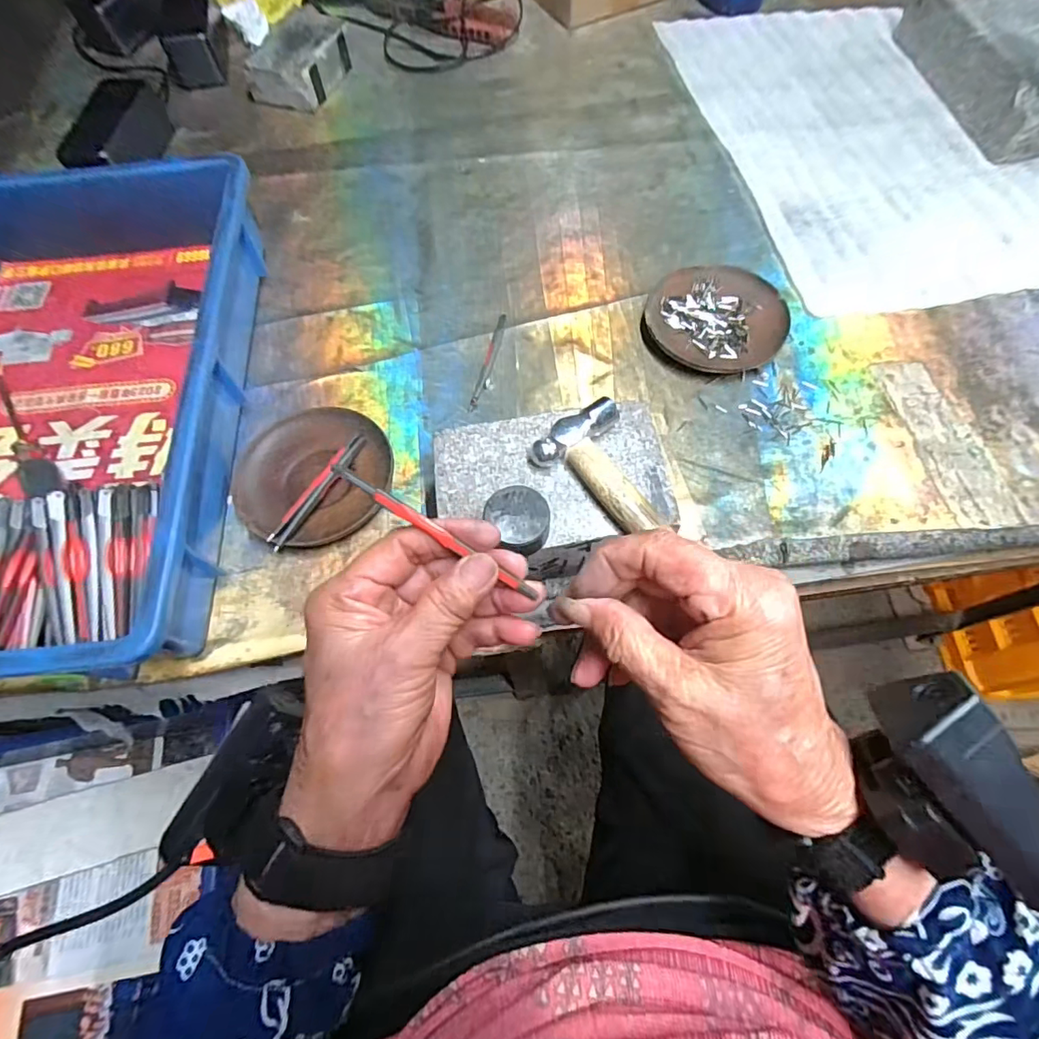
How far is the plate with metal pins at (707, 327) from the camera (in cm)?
44.8
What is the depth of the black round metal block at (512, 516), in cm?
30.7
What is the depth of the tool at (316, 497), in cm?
38.7
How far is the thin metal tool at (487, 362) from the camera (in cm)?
44.3
